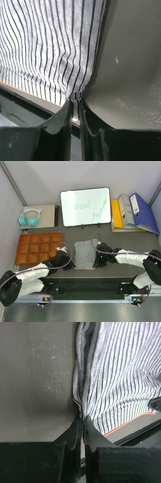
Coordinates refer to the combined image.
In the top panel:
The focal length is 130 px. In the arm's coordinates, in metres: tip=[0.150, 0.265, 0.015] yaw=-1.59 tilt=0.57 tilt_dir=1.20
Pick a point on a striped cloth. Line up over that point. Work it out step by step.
Striped cloth: pixel (39, 48)
Where the gripper would land: (79, 97)
Error right in the picture: about -0.045 m
Error up in the picture: about 0.052 m
Picture right, in the arm's axes = (cos(yaw), sin(yaw)) = (cos(-1.59), sin(-1.59)) = (-0.019, -1.000)
Picture up, in the arm's axes = (-sin(yaw), cos(yaw)) = (1.000, -0.019)
Move = error right * picture right + error up * picture up = -0.045 * (-0.019, -1.000) + 0.052 * (1.000, -0.019) = (0.053, 0.044) m
New position = tip + move = (0.150, 0.265) + (0.053, 0.044) = (0.203, 0.309) m
Length of the move = sqrt(0.053^2 + 0.044^2) = 0.069 m
Lined up before the move (within 0.02 m)? 0.069 >= 0.02, so no
